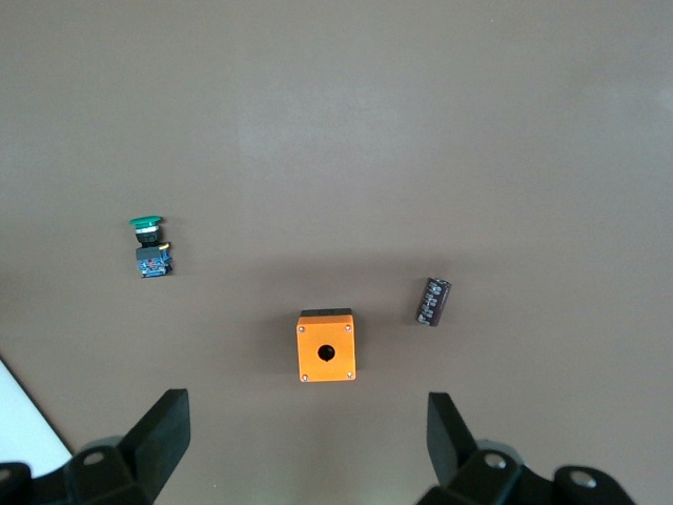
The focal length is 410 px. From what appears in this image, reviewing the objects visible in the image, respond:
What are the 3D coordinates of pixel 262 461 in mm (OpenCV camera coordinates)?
(-117, 315, 615)

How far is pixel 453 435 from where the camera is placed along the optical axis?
0.118 metres

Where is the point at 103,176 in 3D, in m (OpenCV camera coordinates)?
(-0.315, -0.104, 0.540)

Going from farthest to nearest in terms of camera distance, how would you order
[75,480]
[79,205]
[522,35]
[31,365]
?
[31,365], [79,205], [522,35], [75,480]

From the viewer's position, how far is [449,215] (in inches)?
21.72

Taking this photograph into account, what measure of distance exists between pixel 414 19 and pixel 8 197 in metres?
0.585

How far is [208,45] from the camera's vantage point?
513 millimetres

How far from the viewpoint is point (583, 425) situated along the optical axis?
606 millimetres

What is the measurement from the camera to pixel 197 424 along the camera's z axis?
1.982ft

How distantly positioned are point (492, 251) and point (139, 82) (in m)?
0.519

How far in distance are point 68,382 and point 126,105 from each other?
40.5 cm

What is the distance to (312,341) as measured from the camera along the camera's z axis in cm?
51.8

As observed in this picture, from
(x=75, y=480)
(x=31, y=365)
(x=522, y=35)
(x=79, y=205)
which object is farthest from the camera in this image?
(x=31, y=365)

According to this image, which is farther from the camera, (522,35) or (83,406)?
(83,406)

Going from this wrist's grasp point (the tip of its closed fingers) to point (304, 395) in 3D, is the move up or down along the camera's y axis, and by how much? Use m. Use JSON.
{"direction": "down", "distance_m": 0.147}

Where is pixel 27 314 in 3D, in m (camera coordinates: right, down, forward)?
(-0.442, 0.085, 0.572)

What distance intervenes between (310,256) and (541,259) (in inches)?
12.58

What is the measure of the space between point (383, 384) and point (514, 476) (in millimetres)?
513

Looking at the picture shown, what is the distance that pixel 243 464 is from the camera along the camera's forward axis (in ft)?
2.022

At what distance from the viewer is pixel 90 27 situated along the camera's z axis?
1.667 feet

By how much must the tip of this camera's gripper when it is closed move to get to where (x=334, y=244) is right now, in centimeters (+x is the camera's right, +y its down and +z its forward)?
(0.5, -7.3, 39.4)

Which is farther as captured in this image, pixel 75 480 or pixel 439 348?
pixel 439 348

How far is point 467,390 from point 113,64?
0.657 meters

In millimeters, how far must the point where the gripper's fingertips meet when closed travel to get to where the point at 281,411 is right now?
476

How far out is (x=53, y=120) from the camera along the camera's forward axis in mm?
527

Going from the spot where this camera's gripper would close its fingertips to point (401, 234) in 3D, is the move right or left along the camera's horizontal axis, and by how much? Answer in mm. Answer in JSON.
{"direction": "right", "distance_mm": 95}

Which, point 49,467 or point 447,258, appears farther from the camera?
point 49,467
